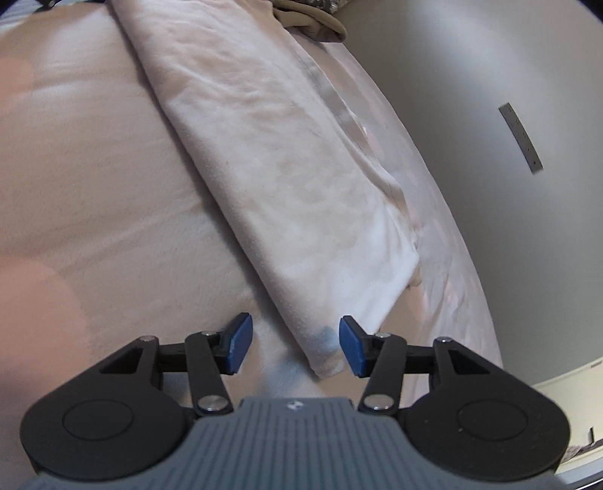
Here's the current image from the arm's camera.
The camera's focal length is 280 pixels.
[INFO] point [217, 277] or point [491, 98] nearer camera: Point [217, 277]
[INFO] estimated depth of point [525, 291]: 1.35 m
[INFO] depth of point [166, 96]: 0.16 m
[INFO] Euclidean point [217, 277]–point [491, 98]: 1.80 m
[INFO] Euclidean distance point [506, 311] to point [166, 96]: 2.01 m
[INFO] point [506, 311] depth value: 1.45 m
